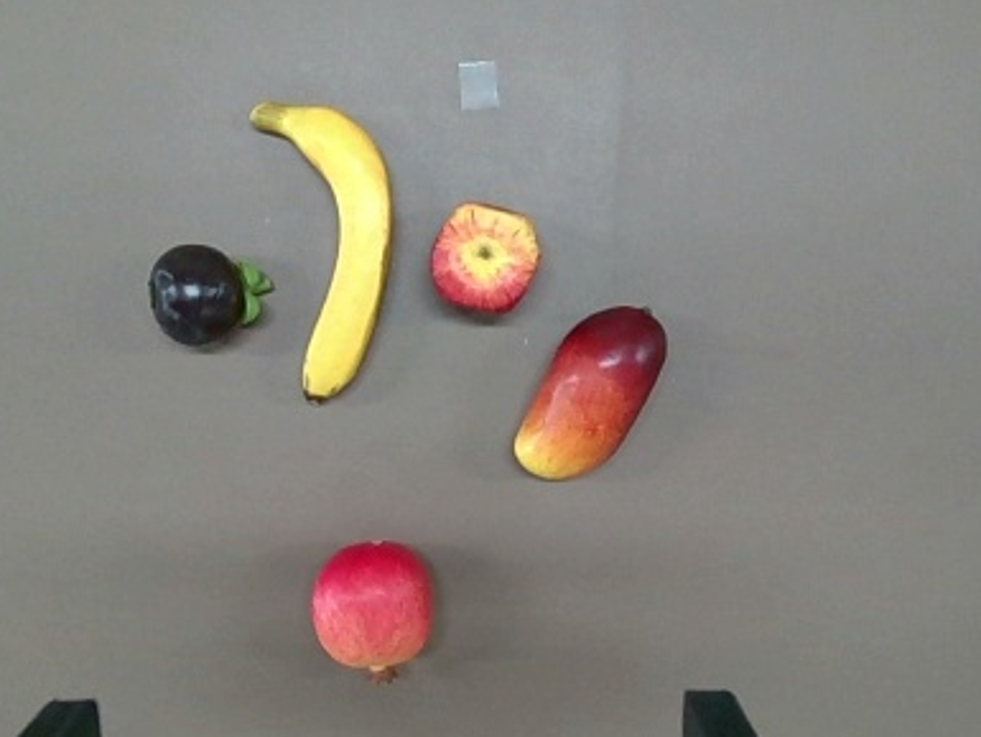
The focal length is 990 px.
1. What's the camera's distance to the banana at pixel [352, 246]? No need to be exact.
About 0.61 metres.
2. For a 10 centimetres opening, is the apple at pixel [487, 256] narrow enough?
Yes.
